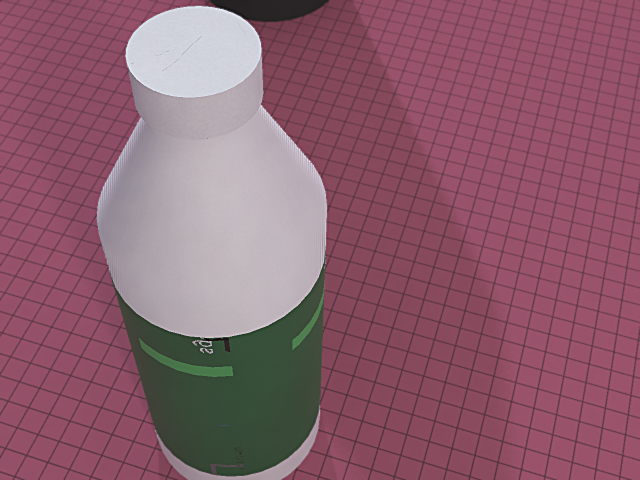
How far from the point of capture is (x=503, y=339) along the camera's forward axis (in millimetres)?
371

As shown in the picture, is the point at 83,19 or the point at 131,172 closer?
the point at 131,172

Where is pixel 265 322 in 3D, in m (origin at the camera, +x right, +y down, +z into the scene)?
(-0.014, 0.022, 0.246)

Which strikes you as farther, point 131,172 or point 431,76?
point 431,76

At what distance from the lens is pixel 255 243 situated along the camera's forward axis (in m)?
0.227

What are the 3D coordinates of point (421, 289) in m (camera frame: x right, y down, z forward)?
(0.042, 0.021, 0.385)

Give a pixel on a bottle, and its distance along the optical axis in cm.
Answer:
(217, 253), 22.5 cm

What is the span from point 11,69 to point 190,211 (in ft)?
0.920

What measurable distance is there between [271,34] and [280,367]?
0.254 meters

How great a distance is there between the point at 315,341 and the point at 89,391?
0.115 m

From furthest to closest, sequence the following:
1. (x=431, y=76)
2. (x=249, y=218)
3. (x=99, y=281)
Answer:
(x=431, y=76)
(x=99, y=281)
(x=249, y=218)

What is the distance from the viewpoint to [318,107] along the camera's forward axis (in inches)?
17.61

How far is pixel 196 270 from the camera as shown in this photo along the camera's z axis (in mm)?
227

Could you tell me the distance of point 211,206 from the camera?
219mm

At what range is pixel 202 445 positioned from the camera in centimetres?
30.1

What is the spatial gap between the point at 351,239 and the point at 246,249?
176mm

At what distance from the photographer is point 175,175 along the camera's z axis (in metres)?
0.216

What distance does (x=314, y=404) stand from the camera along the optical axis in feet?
1.040
